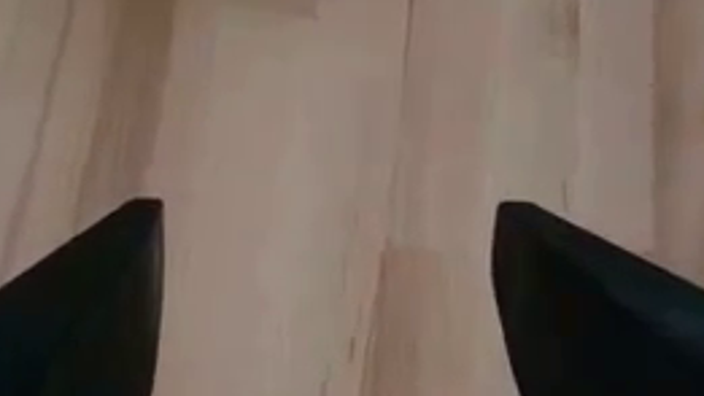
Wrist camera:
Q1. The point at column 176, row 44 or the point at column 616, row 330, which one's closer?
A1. point at column 616, row 330

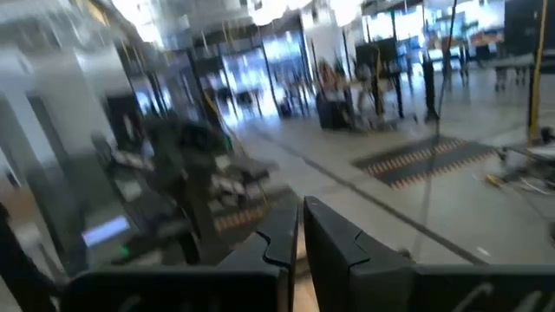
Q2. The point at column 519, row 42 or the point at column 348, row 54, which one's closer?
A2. point at column 519, row 42

